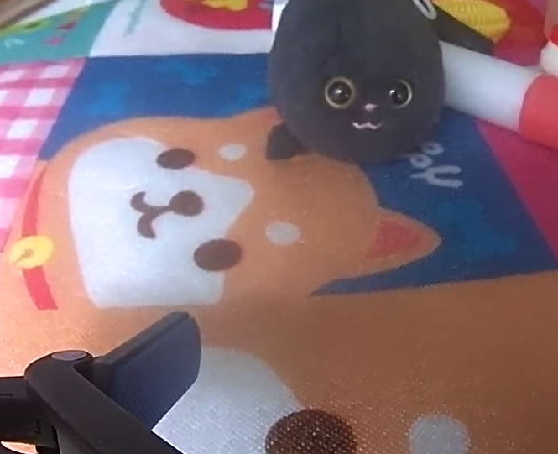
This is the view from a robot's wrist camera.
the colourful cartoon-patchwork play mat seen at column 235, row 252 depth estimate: 21.6 centimetres
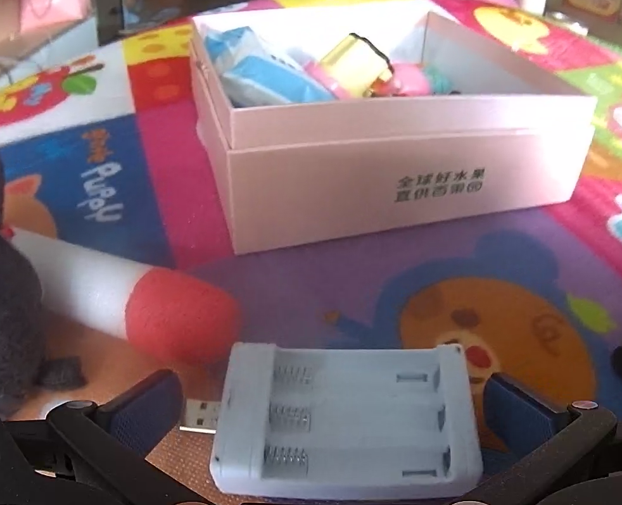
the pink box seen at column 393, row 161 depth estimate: 19.9 centimetres
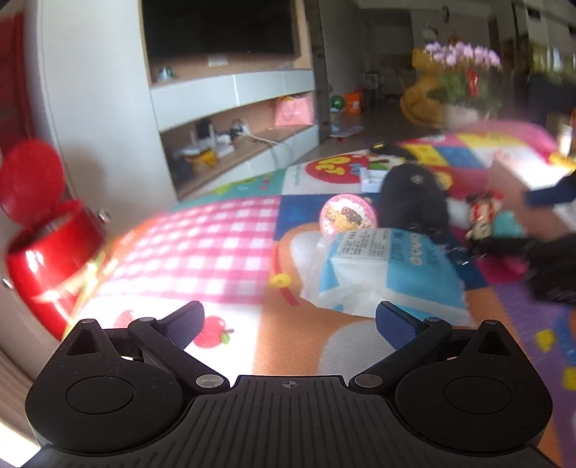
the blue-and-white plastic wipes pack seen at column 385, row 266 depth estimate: 16.1 centimetres
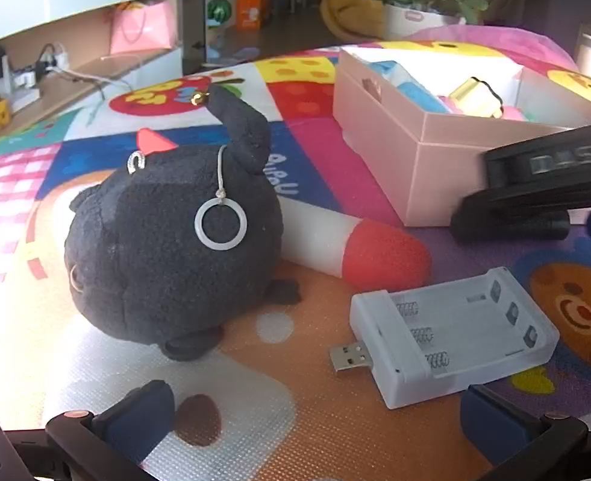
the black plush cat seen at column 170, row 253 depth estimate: 14.6 centimetres
